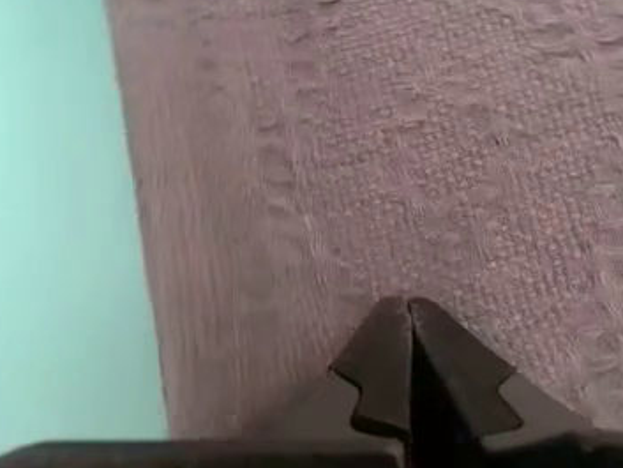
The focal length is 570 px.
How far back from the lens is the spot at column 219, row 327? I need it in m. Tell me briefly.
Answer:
Estimated at 0.120 m.
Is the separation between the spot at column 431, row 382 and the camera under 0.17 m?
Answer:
yes
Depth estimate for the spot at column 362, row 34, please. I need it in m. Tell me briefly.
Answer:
0.124 m or so.
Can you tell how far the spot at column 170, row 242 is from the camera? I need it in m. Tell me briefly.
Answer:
Approximately 0.127 m.
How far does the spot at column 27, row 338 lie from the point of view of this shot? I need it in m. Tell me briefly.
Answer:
About 0.138 m from the camera.
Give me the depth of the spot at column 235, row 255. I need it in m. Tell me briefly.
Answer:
Roughly 0.121 m.
